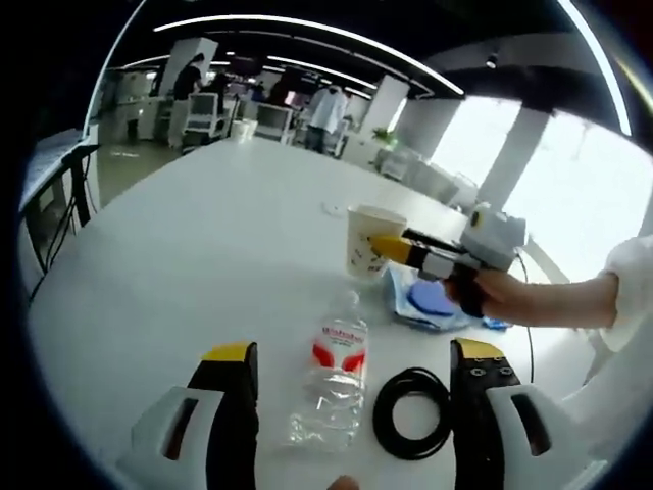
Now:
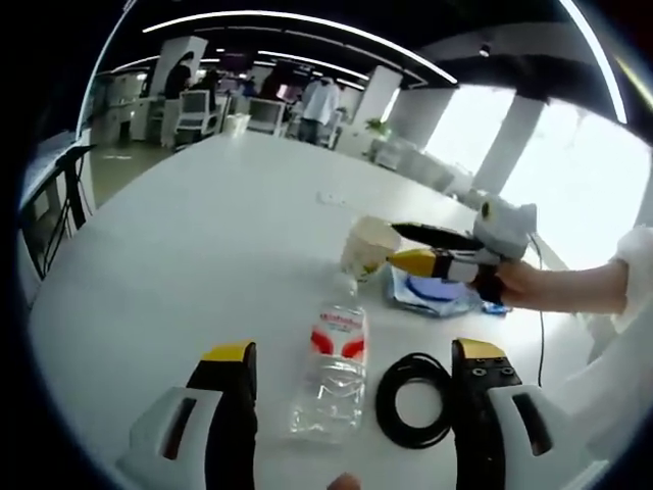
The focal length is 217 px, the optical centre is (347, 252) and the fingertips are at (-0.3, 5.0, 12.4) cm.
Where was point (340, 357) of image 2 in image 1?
[340, 370]
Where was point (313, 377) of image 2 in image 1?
[313, 388]
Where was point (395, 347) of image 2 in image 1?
[394, 361]
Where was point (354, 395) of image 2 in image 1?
[353, 407]
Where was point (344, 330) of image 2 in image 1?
[345, 344]
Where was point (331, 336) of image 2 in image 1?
[332, 350]
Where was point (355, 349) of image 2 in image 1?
[355, 363]
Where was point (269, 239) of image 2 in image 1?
[273, 248]
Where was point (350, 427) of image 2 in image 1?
[348, 437]
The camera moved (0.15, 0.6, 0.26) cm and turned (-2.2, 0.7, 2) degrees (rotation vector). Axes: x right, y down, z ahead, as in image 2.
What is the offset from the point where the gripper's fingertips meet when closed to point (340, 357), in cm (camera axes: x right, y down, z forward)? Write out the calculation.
Match in image 1: (340, 370)
Lens distortion: too large to triangulate
Depth ≈ 15.1 cm
Right of the camera ≈ -0.6 cm
Down from the camera ≈ 8.0 cm
From the fingertips = (right, down, depth) - fingertips = (-0.6, 8.0, 15.1) - (-0.3, 5.0, 12.4) = (-0.3, 3.0, 2.7) cm
Would the fingertips close on that exact spot? no
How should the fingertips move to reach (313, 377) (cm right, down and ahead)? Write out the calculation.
Match in image 1: (313, 388)
Lens distortion: too large to triangulate
Depth ≈ 14.0 cm
Right of the camera ≈ -2.5 cm
Down from the camera ≈ 9.3 cm
From the fingertips = (right, down, depth) - fingertips = (-2.5, 9.3, 14.0) - (-0.3, 5.0, 12.4) = (-2.2, 4.3, 1.6) cm
Would the fingertips close on that exact spot? no
